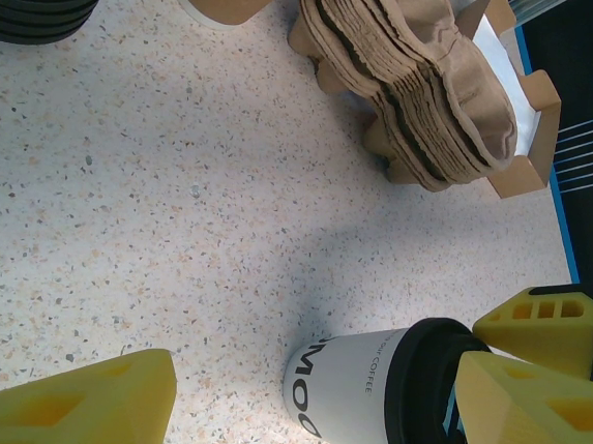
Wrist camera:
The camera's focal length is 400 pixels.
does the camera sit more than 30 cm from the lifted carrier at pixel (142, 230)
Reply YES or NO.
I'd need a view that shows the lifted carrier, and this one doesn't.

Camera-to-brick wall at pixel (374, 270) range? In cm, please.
I don't see any brick wall in this image.

quick check: the spot at (422, 193) or the spot at (113, 69) closer to cam?
The spot at (113, 69).

distance from camera to the spot at (307, 296)? In cm, please.
30.3 cm.

